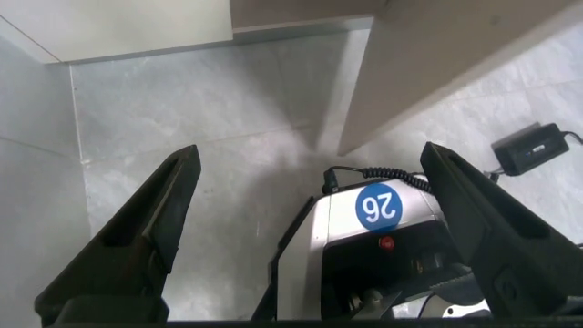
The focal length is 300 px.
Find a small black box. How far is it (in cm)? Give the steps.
Position in the image: (537, 146)
Endpoints: (501, 163), (562, 133)
Apparent size = √((562 - 501)² + (163 - 133)²) = 68 px
Physical size ≈ 21.4 cm
Depth = focal length · physical size / apparent size = 300 · 21.4 / 68 = 94.4 cm
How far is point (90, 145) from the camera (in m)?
0.776
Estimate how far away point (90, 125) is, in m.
0.783
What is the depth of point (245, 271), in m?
0.790
